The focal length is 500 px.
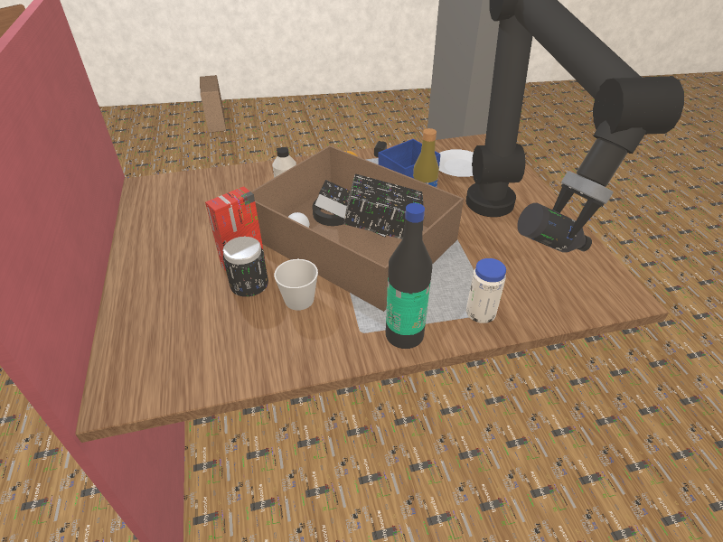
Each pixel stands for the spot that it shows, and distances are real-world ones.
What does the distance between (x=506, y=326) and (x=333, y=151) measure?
63.5 cm

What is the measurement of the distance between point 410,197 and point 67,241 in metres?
0.690

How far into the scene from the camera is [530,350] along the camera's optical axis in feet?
6.225

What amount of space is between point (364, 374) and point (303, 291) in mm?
206

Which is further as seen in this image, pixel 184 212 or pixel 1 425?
pixel 1 425

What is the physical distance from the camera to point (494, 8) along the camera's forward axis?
1.057m

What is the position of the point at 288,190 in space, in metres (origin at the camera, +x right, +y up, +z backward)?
(-0.181, 0.202, -1.252)

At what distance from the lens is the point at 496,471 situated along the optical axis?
61.02 inches

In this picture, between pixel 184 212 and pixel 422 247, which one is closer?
pixel 422 247

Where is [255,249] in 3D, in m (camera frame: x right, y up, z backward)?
(-0.215, 0.043, -1.019)

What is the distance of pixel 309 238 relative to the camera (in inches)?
41.92

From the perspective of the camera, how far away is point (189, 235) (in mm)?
1228

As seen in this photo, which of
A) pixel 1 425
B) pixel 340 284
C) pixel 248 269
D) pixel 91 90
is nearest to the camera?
pixel 248 269

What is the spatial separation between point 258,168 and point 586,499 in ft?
4.501

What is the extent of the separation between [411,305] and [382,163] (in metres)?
0.590

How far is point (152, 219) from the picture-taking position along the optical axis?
127.6cm

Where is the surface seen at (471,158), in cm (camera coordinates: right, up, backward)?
(32.4, 33.2, -148.2)

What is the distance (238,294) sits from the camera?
106.4 cm

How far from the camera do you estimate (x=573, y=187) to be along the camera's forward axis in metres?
0.906

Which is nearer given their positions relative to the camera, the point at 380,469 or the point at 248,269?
the point at 248,269

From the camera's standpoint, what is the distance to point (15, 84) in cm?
83.1

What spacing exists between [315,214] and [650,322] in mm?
783

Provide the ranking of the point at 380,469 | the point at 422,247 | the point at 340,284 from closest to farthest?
the point at 422,247, the point at 340,284, the point at 380,469
